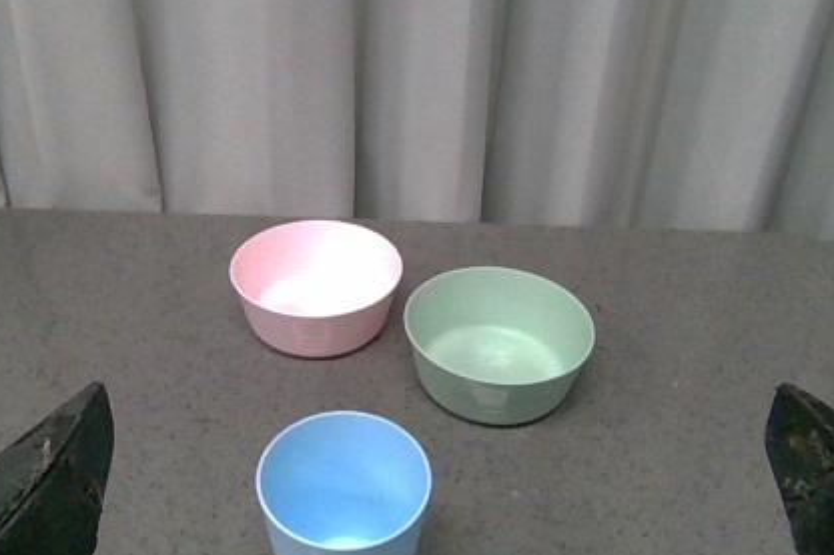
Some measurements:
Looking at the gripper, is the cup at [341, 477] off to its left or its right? Confirmed: left.
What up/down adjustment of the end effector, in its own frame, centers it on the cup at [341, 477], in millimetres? Move 236 millimetres down.
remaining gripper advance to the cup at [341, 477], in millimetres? About 204 millimetres along the axis.
